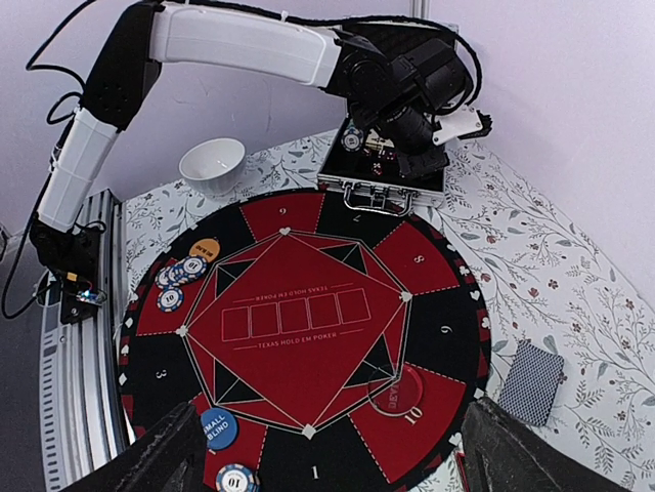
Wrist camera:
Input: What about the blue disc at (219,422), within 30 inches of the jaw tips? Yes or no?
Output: Yes.
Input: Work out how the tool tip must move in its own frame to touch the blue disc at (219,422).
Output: Left: 4.7 inches, down: 9.0 inches, forward: 6.2 inches.
